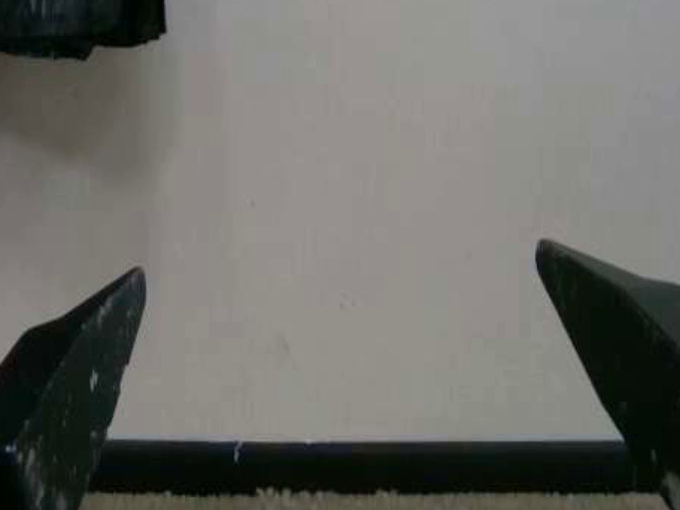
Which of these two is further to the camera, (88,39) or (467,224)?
(467,224)

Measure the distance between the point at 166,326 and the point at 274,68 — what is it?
0.723 feet

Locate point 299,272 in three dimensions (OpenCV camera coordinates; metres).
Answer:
(-0.039, 0.012, 0.445)

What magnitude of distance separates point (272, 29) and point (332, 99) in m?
0.063

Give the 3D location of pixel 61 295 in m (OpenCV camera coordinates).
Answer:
(-0.276, 0.031, 0.454)

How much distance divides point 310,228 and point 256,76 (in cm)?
11.1

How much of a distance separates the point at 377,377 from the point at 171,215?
0.762 feet

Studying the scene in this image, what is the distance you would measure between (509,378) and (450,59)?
25.0 cm

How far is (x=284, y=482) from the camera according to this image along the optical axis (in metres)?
0.527

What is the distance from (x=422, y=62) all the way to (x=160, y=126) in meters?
0.219

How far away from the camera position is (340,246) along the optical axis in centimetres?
43.7

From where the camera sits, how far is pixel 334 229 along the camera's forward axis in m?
0.430

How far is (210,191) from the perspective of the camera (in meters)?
0.414

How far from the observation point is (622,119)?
403mm

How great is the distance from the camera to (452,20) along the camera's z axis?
369 millimetres

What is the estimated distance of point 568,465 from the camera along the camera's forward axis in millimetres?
536

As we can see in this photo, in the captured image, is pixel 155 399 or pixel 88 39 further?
pixel 155 399

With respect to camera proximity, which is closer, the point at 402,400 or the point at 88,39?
the point at 88,39

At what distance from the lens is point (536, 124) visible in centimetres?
40.1

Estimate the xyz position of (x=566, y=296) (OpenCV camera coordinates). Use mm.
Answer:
(52, 7, 115)

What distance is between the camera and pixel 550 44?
378mm
